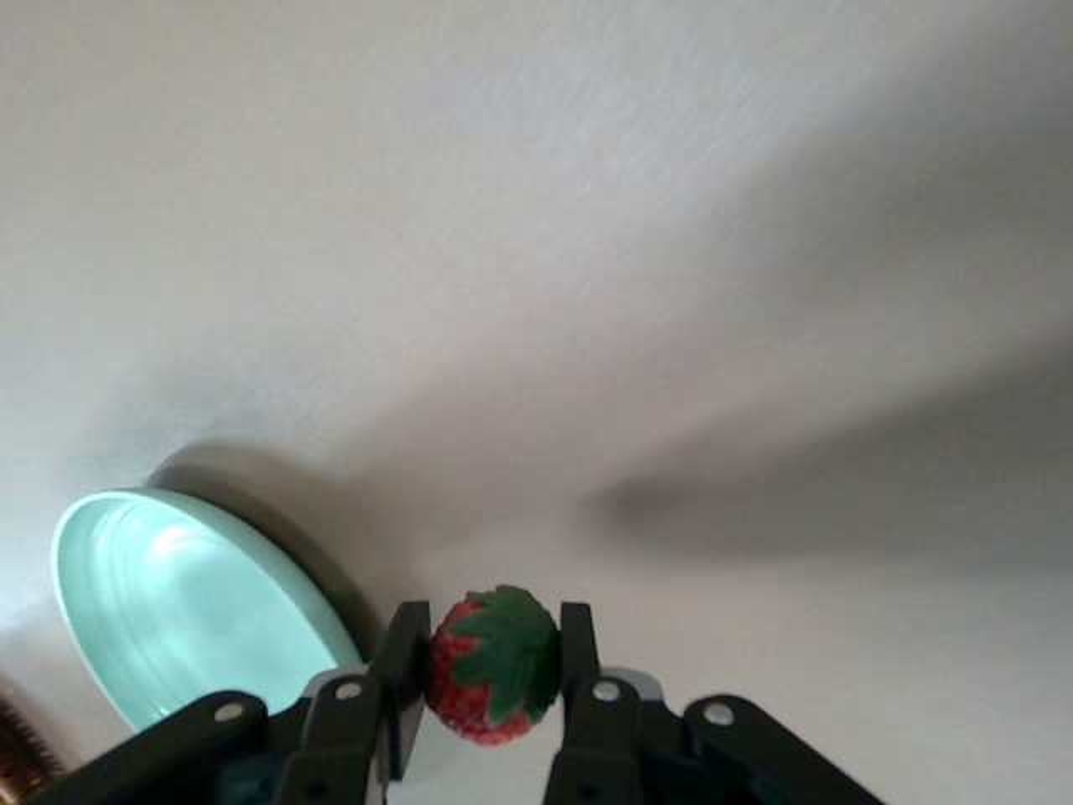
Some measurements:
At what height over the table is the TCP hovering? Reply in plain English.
The drop is 6.7 centimeters.
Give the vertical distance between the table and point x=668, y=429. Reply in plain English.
Its height is 0.0 centimeters.
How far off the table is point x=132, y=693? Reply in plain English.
It's 1.9 centimeters up.
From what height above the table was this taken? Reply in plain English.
It's 17.7 centimeters up.
